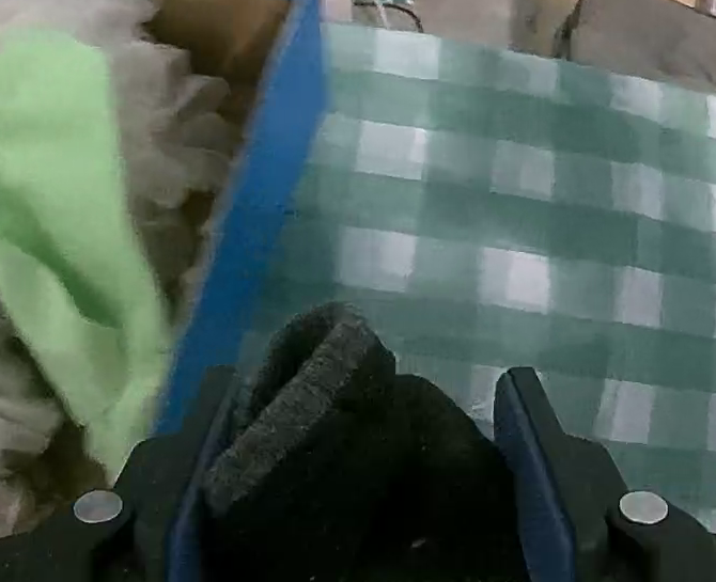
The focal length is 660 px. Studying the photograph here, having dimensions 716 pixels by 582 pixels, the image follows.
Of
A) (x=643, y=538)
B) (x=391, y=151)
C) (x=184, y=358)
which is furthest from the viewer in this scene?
(x=391, y=151)

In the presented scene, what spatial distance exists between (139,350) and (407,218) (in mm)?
148

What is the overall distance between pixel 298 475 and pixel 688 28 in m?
0.993

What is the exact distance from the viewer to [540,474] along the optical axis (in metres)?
0.090

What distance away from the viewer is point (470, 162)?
12.99 inches

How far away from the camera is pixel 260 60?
11.73 inches

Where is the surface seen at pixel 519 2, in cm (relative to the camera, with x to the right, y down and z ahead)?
(32.2, -56.3, 117.1)

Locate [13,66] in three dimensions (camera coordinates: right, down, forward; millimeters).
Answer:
(-125, -77, 201)

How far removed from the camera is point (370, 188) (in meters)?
0.327

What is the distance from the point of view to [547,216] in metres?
0.323

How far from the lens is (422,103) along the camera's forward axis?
338 mm

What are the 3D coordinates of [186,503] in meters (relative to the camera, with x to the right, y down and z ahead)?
(-0.023, 0.029, 0.083)

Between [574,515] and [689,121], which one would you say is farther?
[689,121]

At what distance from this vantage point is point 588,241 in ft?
1.050

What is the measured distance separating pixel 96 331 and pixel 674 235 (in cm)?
28.5

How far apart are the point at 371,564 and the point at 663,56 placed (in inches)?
37.62

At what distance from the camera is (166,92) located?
0.825 feet

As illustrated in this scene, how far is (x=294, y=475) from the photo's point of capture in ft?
0.293

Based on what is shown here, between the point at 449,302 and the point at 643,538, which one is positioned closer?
the point at 643,538

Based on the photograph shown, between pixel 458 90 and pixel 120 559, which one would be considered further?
pixel 458 90

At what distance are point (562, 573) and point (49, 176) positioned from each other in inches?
8.13

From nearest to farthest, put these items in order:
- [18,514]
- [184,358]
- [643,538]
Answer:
[643,538] → [184,358] → [18,514]

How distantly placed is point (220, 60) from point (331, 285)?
0.125m
